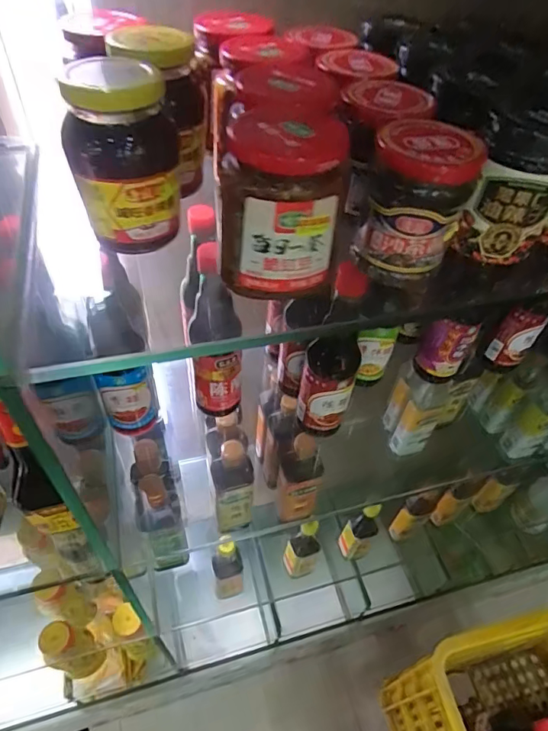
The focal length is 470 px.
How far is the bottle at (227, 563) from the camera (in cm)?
89.6
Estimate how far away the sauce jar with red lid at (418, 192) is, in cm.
30.9
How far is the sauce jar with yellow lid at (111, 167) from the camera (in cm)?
30.8
